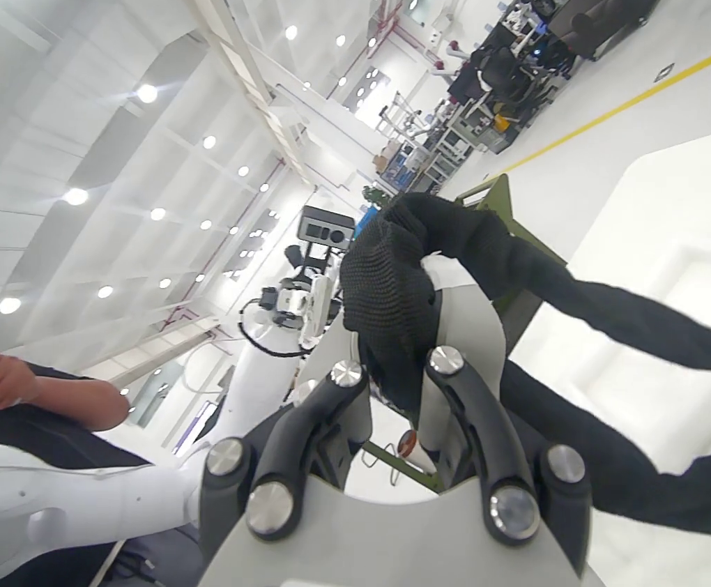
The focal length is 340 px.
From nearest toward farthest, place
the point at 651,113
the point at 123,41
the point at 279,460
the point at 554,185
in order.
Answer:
the point at 279,460 < the point at 651,113 < the point at 554,185 < the point at 123,41

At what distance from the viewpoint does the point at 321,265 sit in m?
0.44

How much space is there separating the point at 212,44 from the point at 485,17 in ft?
14.10

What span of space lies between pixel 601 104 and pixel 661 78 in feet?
1.95

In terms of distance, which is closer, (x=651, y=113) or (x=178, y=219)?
(x=651, y=113)

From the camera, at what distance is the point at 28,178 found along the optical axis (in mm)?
2928

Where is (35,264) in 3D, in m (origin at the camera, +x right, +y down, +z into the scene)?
(-3.460, -0.308, 3.582)

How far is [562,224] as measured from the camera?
6.547ft

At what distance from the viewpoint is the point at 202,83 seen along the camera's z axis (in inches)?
163.09

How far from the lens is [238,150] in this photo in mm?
5635

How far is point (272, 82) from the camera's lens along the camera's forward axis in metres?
4.74

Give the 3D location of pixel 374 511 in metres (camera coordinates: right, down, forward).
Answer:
(0.004, 0.040, 0.060)

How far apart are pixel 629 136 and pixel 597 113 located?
78.3 centimetres

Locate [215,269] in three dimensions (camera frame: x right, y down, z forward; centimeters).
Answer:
(-282.2, -47.0, 690.8)

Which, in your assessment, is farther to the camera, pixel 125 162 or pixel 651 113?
pixel 125 162

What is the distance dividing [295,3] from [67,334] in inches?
220.79

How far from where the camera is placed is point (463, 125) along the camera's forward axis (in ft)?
14.33

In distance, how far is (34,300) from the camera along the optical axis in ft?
12.54

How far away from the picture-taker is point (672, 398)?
1.001 feet

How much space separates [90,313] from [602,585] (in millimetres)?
6055

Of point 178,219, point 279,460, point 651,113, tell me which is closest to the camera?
point 279,460

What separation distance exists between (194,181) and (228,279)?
2.26m

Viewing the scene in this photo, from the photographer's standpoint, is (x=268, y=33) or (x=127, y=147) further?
(x=268, y=33)
